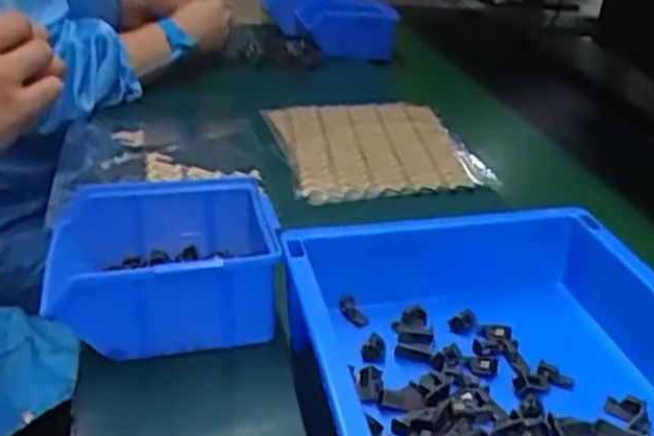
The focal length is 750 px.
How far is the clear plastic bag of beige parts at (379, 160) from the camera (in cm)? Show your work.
Edge pixels: (294, 193), (493, 172)
Actual size: about 20.1 cm
Size in the image = sqrt((493 - 294)^2 + (193 - 172)^2) = 200 px
Depth = focal length * actual size / size in the image = 750 * 20.1 / 200 = 75.4 cm
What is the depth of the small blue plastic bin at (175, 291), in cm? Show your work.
Edge pixels: (46, 259), (279, 259)
Actual size: about 14.8 cm
Size in the image = 279 - 46 = 233 px
Depth = focal length * actual size / size in the image = 750 * 14.8 / 233 = 47.6 cm
